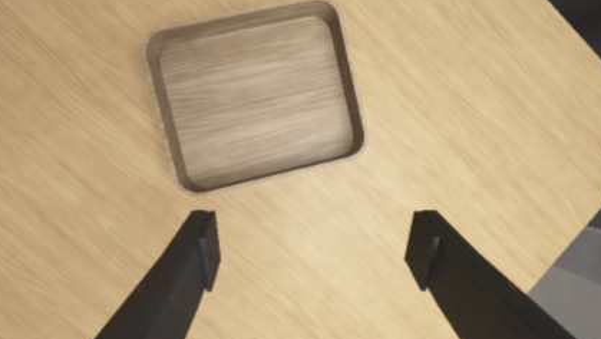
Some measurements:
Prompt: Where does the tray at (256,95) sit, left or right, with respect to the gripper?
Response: The tray? left.

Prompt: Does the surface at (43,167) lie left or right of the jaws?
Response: Easy: left.

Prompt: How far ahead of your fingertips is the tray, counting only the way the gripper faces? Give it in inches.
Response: Something like 9in.

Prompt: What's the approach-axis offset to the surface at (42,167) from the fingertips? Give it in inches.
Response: Around 7in forward.

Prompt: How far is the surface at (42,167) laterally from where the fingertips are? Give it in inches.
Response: Estimate: 10in to the left.

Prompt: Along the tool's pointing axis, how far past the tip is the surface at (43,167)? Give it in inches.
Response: 7in in the pointing direction.

